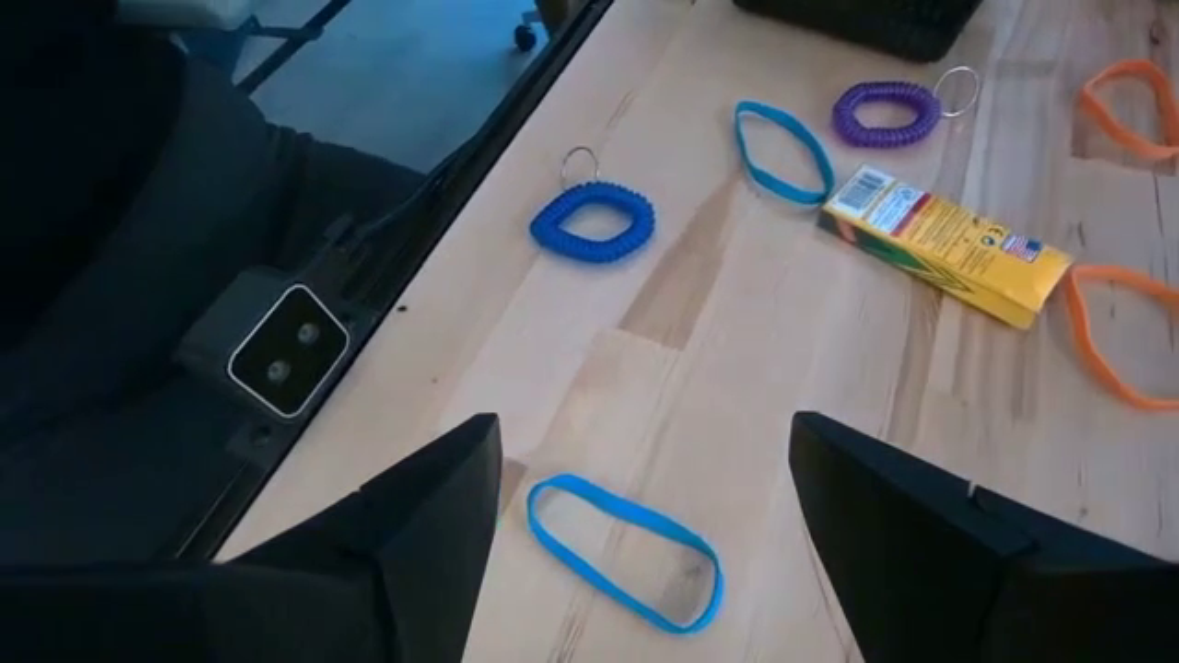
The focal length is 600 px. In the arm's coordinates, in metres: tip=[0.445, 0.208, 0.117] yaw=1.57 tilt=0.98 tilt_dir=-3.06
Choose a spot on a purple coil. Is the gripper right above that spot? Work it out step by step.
Purple coil: pixel (885, 111)
Spot straight below the gripper: (673, 583)
Gap right in the picture ≈ 0.129 m
Gap up in the picture ≈ 0.233 m
Picture right, in the arm's axes = (cos(yaw), sin(yaw)) = (cos(1.57), sin(1.57)) = (0.001, 1.000)
Picture up, in the arm's axes = (-sin(yaw), cos(yaw)) = (-1.000, 0.001)
Move = gap right × picture right + gap up × picture up = 0.129 × (0.001, 1.000) + 0.233 × (-1.000, 0.001) = (-0.233, 0.129) m
Target = tip + move = (0.445, 0.208) + (-0.233, 0.129) = (0.212, 0.337) m
Length of the move = √((-0.233)² + 0.129²) = 0.266 m
Lined up (within 0.02 m)? 0.266 ≥ 0.02, so no
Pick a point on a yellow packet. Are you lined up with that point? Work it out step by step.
Yellow packet: pixel (944, 244)
Spot straight below the gripper: (673, 583)
Gap right in the picture ≈ 0.124 m
Gap up in the picture ≈ 0.129 m
Picture right, in the arm's axes = (cos(yaw), sin(yaw)) = (cos(1.57), sin(1.57)) = (0.001, 1.000)
Picture up, in the arm's axes = (-sin(yaw), cos(yaw)) = (-1.000, 0.001)
Move = gap right × picture right + gap up × picture up = 0.124 × (0.001, 1.000) + 0.129 × (-1.000, 0.001) = (-0.129, 0.124) m
Target = tip + move = (0.445, 0.208) + (-0.129, 0.124) = (0.316, 0.332) m
Length of the move = √((-0.129)² + 0.124²) = 0.179 m
Lined up (within 0.02 m)? 0.179 ≥ 0.02, so no
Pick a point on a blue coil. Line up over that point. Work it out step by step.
Blue coil: pixel (594, 221)
Spot straight below the gripper: (673, 583)
Gap right in the picture ≈ -0.027 m
Gap up in the picture ≈ 0.165 m
Picture right, in the arm's axes = (cos(yaw), sin(yaw)) = (cos(1.57), sin(1.57)) = (0.001, 1.000)
Picture up, in the arm's axes = (-sin(yaw), cos(yaw)) = (-1.000, 0.001)
Move = gap right × picture right + gap up × picture up = -0.027 × (0.001, 1.000) + 0.165 × (-1.000, 0.001) = (-0.165, -0.027) m
Target = tip + move = (0.445, 0.208) + (-0.165, -0.027) = (0.280, 0.181) m
Length of the move = √((-0.165)² + (-0.027)²) = 0.167 m
Lined up before moving (within 0.02 m)? 0.167 ≥ 0.02, so no
